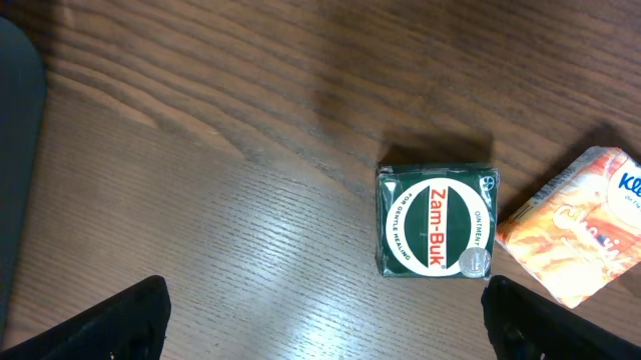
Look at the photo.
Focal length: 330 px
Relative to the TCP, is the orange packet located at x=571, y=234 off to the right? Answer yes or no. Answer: yes
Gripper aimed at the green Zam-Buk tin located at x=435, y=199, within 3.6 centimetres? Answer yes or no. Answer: no
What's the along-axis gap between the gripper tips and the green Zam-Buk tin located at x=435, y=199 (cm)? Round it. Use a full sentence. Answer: Only counting the approach direction, the green Zam-Buk tin located at x=435, y=199 is forward of the fingertip plane by 8 centimetres.
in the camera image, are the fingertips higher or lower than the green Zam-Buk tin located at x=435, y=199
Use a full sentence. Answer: The fingertips are lower in the camera image.
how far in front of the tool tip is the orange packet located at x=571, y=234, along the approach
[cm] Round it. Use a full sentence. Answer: Moving straight along its axis, the tool tip reaches the level of the orange packet located at x=571, y=234 after 7 centimetres.
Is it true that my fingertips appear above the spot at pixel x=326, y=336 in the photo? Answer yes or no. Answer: Yes.
